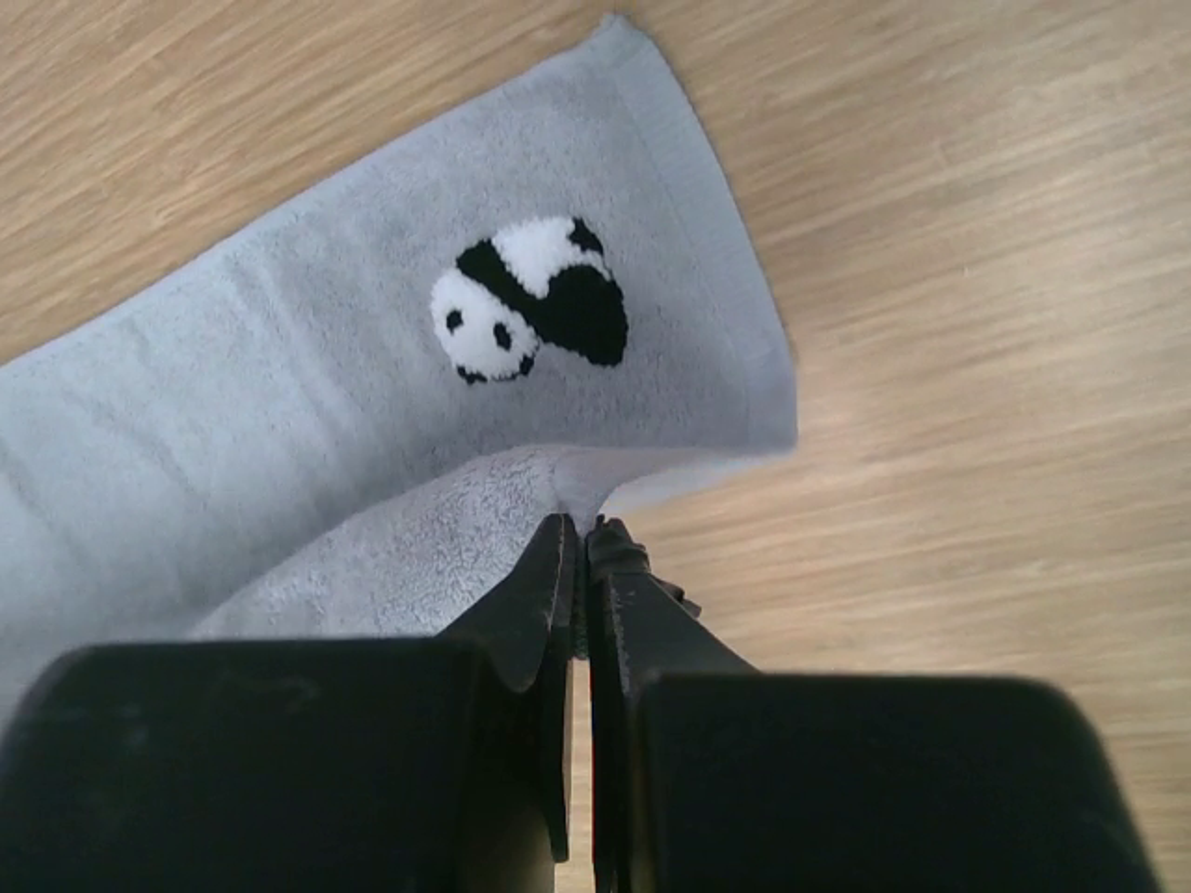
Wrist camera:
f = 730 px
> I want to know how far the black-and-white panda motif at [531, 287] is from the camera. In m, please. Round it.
0.23m
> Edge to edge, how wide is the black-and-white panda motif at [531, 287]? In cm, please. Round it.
4cm
